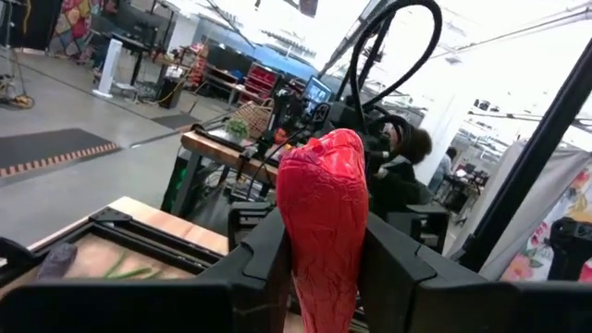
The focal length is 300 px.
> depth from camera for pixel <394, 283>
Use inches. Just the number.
2.6
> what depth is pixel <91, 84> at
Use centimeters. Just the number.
500.0
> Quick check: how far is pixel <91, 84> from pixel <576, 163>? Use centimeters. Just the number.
643.3
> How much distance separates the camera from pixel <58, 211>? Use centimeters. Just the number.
197.5
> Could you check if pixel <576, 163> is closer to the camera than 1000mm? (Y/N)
N
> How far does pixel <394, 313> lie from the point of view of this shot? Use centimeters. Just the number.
6.8
